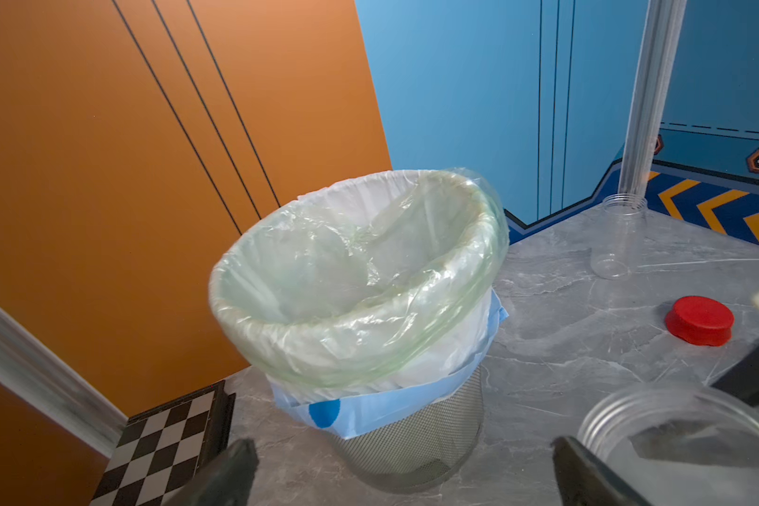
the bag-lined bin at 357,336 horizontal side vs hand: left
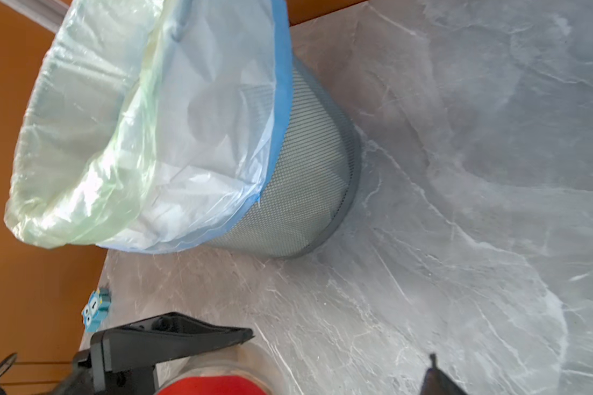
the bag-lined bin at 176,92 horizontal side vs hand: left
